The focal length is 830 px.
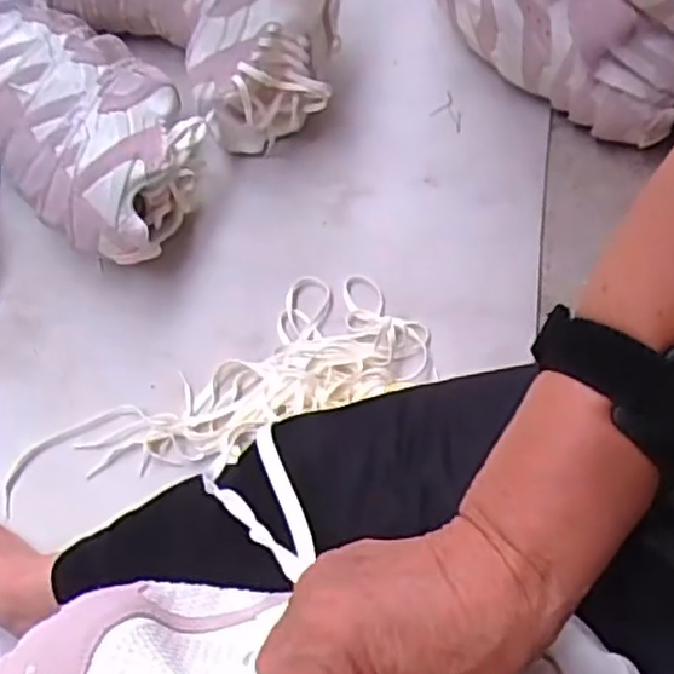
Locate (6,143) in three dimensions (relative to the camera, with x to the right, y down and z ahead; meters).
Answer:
(-0.316, -0.185, 0.783)

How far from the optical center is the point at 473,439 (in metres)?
0.388

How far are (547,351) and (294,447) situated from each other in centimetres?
17.7

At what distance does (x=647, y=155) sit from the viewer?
2.915 feet

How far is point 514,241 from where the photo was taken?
0.893m

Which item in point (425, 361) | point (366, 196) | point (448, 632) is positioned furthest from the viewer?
point (366, 196)

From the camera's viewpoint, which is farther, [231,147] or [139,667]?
[231,147]

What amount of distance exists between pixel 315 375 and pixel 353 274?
135 mm

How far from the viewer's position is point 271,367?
0.778 meters

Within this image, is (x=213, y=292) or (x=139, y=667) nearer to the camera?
(x=139, y=667)

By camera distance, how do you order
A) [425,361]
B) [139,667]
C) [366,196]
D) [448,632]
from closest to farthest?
[448,632] < [139,667] < [425,361] < [366,196]

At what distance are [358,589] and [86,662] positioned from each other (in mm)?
114

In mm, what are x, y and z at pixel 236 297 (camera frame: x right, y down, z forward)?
(-102, -41, 839)

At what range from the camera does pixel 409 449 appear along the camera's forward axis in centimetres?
39.9

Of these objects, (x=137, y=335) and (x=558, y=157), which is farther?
(x=558, y=157)

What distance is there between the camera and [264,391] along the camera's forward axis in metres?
0.765

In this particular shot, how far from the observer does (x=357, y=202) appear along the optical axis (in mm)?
881

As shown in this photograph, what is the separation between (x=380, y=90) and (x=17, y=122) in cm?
38.7

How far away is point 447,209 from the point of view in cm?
88.8

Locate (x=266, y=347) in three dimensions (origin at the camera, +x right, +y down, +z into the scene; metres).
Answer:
(-0.068, 0.010, 0.808)

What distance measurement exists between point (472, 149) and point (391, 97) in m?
0.109

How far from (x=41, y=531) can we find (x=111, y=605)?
1.421 ft

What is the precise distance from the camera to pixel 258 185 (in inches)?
34.53
